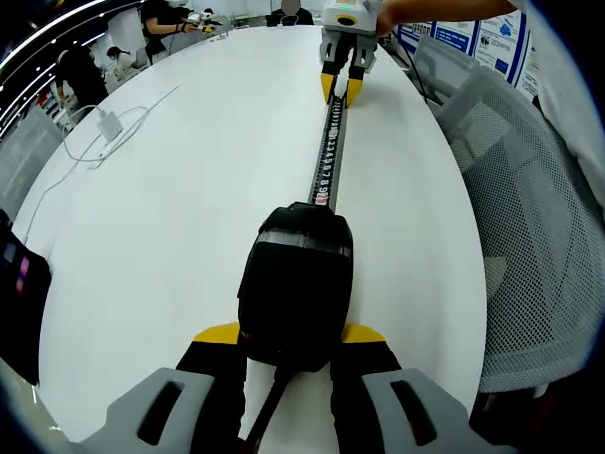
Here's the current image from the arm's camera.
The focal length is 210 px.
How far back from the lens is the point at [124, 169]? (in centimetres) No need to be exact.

23 cm.

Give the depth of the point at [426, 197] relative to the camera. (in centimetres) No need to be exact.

20 cm.

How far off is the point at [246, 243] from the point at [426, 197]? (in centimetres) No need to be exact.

19 cm.

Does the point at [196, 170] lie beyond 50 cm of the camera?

No.

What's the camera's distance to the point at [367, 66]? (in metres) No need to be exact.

0.24 m.

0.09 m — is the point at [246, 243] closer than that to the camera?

No.

